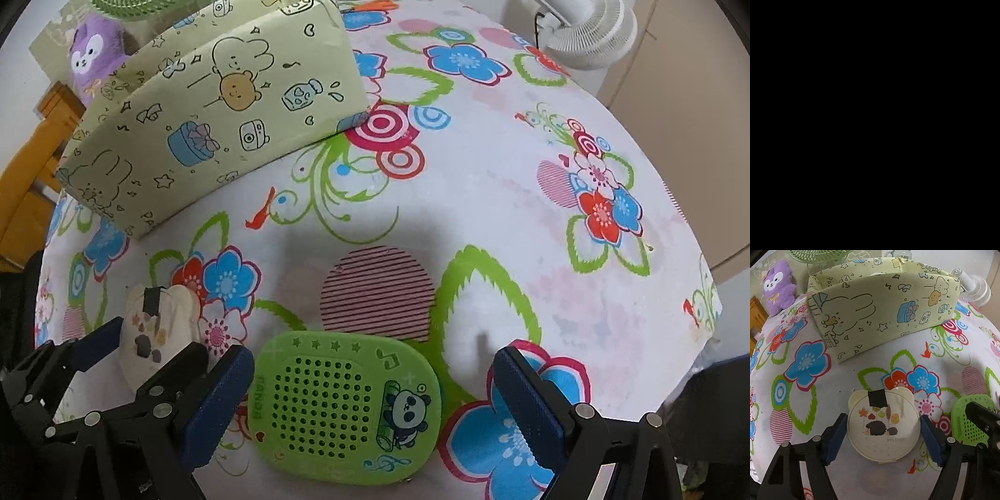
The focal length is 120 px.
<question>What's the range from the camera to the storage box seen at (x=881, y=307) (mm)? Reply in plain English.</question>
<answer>The storage box seen at (x=881, y=307) sits about 102 mm away.</answer>
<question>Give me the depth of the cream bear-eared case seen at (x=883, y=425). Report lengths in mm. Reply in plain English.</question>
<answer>Approximately 105 mm.</answer>
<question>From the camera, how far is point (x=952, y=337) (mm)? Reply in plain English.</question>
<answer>About 165 mm.</answer>
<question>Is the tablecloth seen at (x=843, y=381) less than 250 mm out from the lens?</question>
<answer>Yep</answer>
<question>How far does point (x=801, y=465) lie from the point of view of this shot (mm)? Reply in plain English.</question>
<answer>Maybe 93 mm.</answer>
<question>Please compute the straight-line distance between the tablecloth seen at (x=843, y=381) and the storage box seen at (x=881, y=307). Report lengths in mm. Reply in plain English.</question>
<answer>~93 mm</answer>
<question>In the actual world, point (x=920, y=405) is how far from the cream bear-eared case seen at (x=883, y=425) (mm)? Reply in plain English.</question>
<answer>Estimated: 48 mm.</answer>
